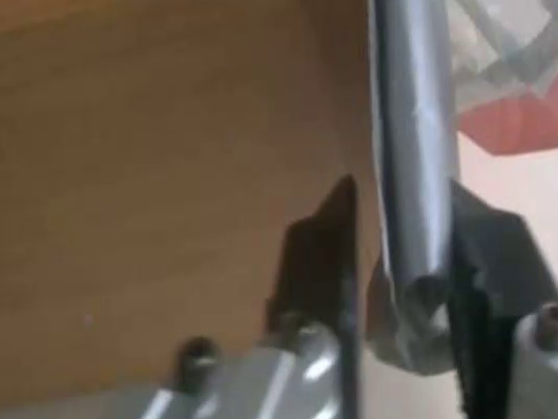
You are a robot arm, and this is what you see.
How far is the bag at (414,143) from where the picture was taken? A rough figure will do.
11 cm
I'd like the distance from the camera to point (443,190). A rough figure will do.
11 cm
Compute the norm of the vector from the bag at (414,143) to the table at (111,143). A rough figure will do.
8 cm
Quick one: depth of point (26,180)? A rough figure will do.
15 cm
